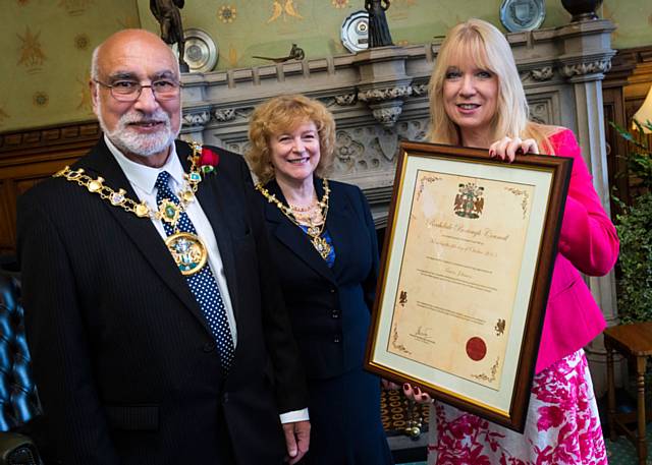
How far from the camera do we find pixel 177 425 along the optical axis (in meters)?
1.33

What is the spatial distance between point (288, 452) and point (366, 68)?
220 centimetres

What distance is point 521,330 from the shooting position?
1.22 m

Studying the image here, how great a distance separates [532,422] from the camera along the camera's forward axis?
1.43 meters

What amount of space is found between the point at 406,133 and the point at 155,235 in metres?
2.38

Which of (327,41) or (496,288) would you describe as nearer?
(496,288)

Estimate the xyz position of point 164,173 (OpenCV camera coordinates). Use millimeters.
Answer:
(-379, -139, 1402)

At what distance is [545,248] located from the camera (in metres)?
1.18

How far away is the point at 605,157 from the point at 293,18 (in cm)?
203

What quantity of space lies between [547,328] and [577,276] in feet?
0.55

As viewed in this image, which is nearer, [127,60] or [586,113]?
[127,60]

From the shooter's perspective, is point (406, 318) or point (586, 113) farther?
point (586, 113)

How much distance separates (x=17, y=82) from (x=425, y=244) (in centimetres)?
423

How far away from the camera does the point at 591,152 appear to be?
10.8ft

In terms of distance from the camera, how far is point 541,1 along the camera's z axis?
3.50 m

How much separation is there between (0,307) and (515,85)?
201cm

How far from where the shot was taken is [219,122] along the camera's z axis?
339 cm

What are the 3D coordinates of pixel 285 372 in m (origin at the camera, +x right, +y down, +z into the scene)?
(-0.11, 0.38, 1.63)

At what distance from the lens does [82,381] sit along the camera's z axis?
1264mm

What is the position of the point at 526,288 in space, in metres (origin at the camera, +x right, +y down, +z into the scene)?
(0.41, 0.11, 1.21)

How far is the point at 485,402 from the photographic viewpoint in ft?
4.17
